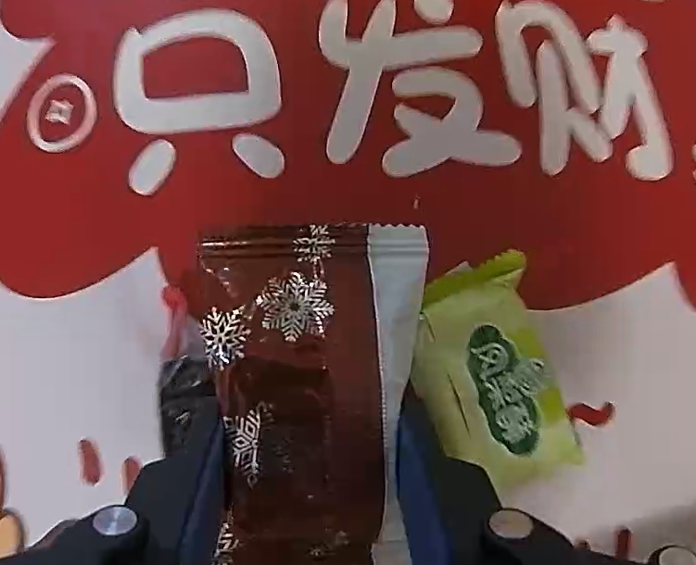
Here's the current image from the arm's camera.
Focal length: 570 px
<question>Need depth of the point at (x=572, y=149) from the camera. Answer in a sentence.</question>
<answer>The point at (x=572, y=149) lies at roughly 18.4 cm from the camera.</answer>
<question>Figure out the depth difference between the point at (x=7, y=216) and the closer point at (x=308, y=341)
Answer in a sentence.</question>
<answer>The depth of the point at (x=7, y=216) minus the depth of the point at (x=308, y=341) comes out to 4.8 cm.</answer>
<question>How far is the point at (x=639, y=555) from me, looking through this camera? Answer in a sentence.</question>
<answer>Relative to the camera, the point at (x=639, y=555) sits at a depth of 15.8 cm.</answer>
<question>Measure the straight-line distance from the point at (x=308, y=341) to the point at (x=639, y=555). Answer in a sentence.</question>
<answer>The point at (x=639, y=555) lies at a distance from the point at (x=308, y=341) of about 14.1 cm.</answer>
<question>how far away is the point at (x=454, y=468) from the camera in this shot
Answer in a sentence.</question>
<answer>The point at (x=454, y=468) appears at a camera distance of 9.8 cm.</answer>
